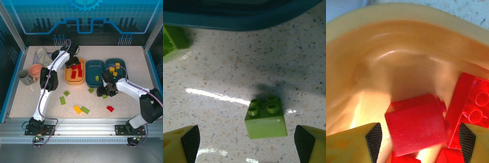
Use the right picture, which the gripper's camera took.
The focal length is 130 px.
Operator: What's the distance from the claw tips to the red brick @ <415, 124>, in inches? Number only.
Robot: 0.2
